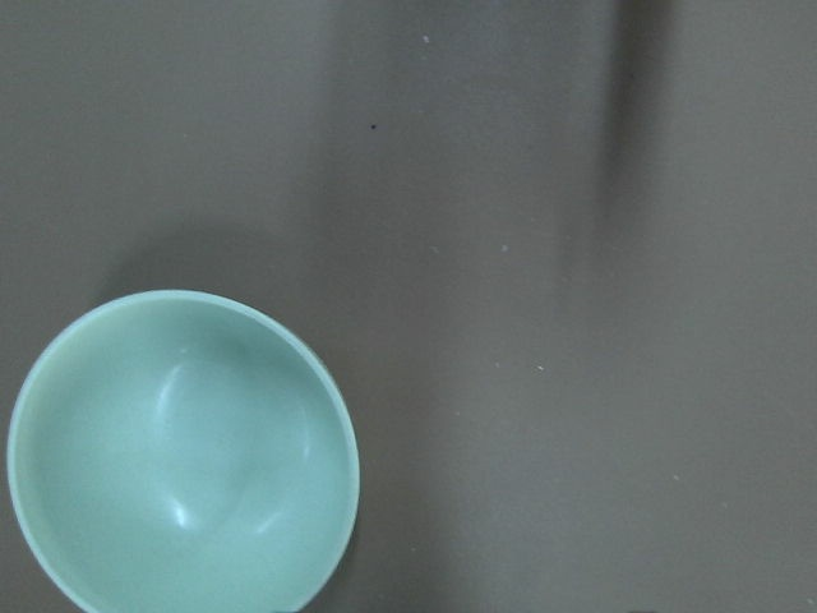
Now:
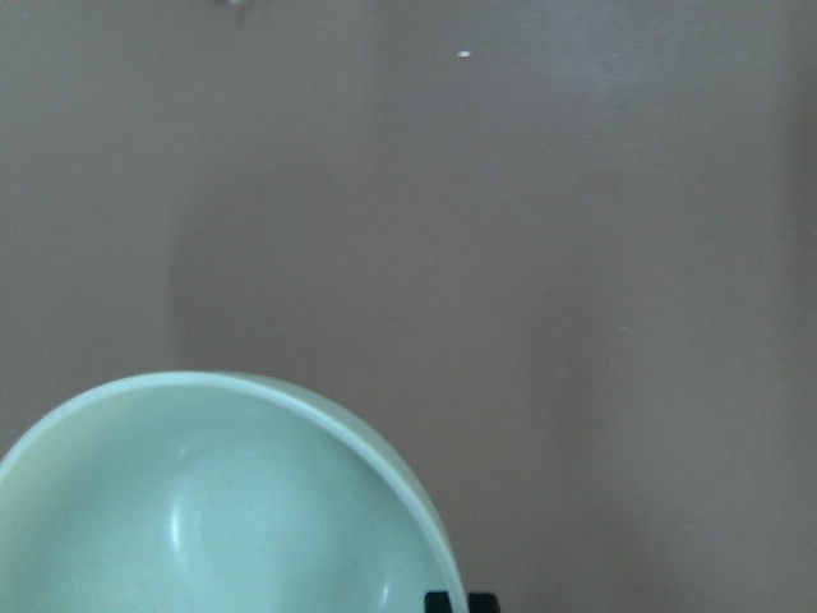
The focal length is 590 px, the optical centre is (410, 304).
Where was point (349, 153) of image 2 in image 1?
out of view
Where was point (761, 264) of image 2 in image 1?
[289, 90]
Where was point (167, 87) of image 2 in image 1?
out of view
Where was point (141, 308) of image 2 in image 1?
out of view
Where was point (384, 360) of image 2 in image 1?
out of view
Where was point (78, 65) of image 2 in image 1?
out of view
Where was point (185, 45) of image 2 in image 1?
out of view
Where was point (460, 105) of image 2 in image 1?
out of view
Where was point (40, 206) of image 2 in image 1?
out of view
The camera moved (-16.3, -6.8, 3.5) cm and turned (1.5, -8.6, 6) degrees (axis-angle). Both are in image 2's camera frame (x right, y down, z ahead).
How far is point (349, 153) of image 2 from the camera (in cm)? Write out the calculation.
In image 1: out of view, so can't triangulate
Depth by eye ~ 26.8 cm
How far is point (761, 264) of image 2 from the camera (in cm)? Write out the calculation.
In image 1: (289, 90)
Lens distortion: small
With the camera's turn undone = (289, 90) rotated by (-1.5, 8.6, -6) degrees = (360, 121)
Disparity in x = 360 - 761 = -401 px
Pixels from centre = 360 - 410 = -50 px
Depth = (focal length * move right - pixels from centre * move ahead) / disparity = (590 * (-16.3) - (-50) * 3.5) / (-401) = (-9617 - (-175)) / (-401) = -9442 / (-401) = 23.5 cm
